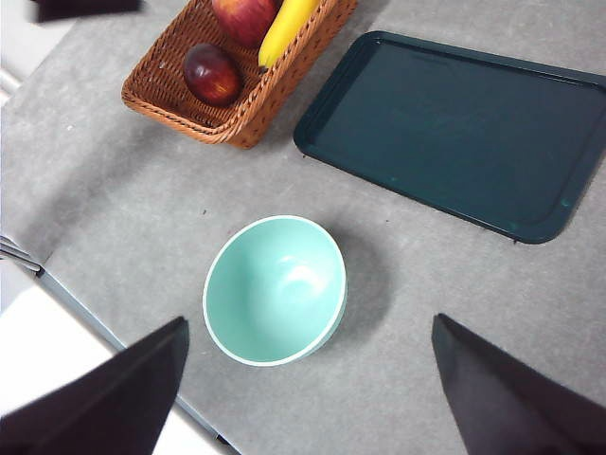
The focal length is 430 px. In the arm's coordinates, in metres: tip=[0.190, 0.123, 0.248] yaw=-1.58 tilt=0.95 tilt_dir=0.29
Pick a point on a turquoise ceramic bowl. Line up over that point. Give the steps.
Turquoise ceramic bowl: pixel (276, 289)
Going straight down, the gripper lands at: (426, 416)
Gap right in the image ≈ -0.120 m
Gap up in the image ≈ 0.108 m
Image right, in the arm's axes = (cos(yaw), sin(yaw)) = (cos(-1.58), sin(-1.58)) = (-0.009, -1.000)
Image up, in the arm's axes = (-sin(yaw), cos(yaw)) = (1.000, -0.009)
Move = gap right × image right + gap up × image up = -0.120 × (-0.009, -1.000) + 0.108 × (1.000, -0.009) = (0.109, 0.119) m
Goal = tip + move = (0.190, 0.123) + (0.109, 0.119) = (0.299, 0.242) m
Distance to move = √(0.109² + 0.119²) = 0.161 m
Lined up before the move (within 0.02 m)? 0.161 ≥ 0.02, so no
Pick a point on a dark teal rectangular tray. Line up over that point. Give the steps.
Dark teal rectangular tray: pixel (454, 133)
Going straight down, the gripper lands at: (426, 416)
Gap right in the image ≈ 0.056 m
Gap up in the image ≈ 0.232 m
Image right, in the arm's axes = (cos(yaw), sin(yaw)) = (cos(-1.58), sin(-1.58)) = (-0.009, -1.000)
Image up, in the arm's axes = (-sin(yaw), cos(yaw)) = (1.000, -0.009)
Move = gap right × image right + gap up × image up = 0.056 × (-0.009, -1.000) + 0.232 × (1.000, -0.009) = (0.231, -0.058) m
Goal = tip + move = (0.190, 0.123) + (0.231, -0.058) = (0.421, 0.065) m
Distance to move = √(0.231² + (-0.058)²) = 0.238 m
Lined up before the move (within 0.02 m)? 0.238 ≥ 0.02, so no
